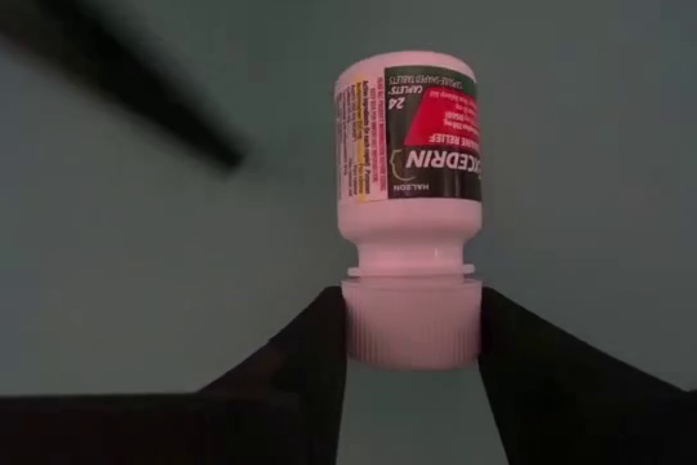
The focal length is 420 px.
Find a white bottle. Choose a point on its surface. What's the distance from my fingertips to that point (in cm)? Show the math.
Where the fingertips would meet: at (412, 309), depth ≈ 11.0 cm
White bottle: at (405, 91), depth ≈ 8.9 cm
Forward = object depth - fingertip depth = 8.9 - 11.0 = -2.1 cm
Right of the fingertips ≈ -0.3 cm
Down from the fingertips ≈ -5.0 cm
Total distance = sqrt(forward^2 + right^2 + down^2) = sqrt((-2.1)^2 + (-0.3)^2 + (-5.0)^2) = 5.4 cm
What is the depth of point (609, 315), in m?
0.13
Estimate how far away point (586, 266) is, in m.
0.13
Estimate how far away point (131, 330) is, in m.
0.14
